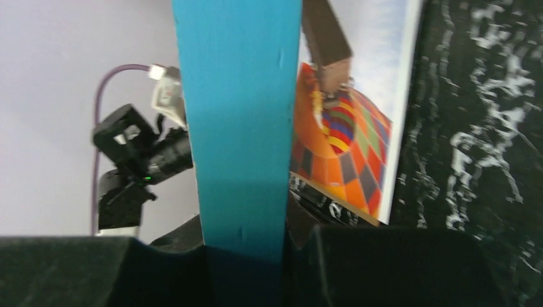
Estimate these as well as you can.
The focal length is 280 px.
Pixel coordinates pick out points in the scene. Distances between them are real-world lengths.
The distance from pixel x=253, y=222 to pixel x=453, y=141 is 33.4 cm.
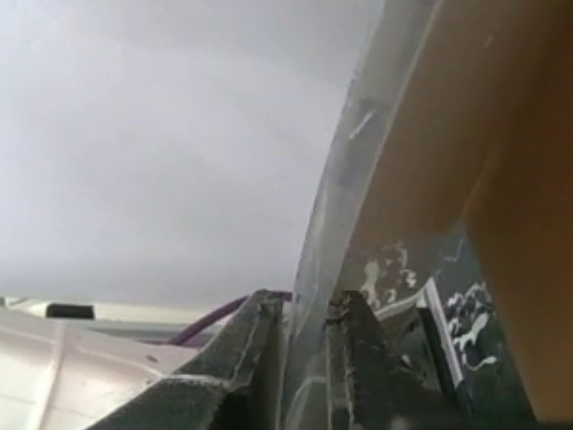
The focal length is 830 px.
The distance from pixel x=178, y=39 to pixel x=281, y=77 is 8.6 cm.
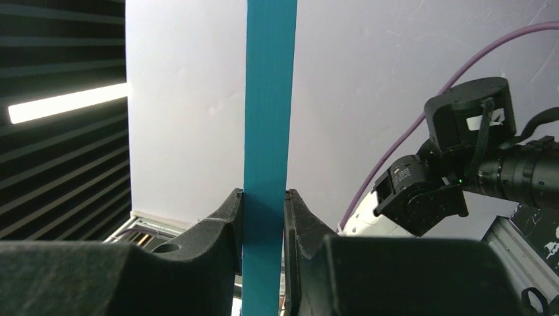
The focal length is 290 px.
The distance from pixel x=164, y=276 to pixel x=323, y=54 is 60.3 cm.
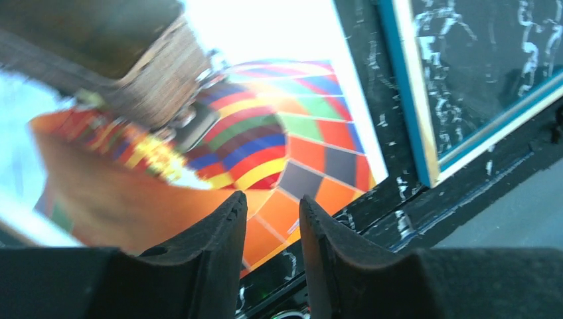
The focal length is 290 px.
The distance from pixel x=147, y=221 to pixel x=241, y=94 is 14.0 cm.
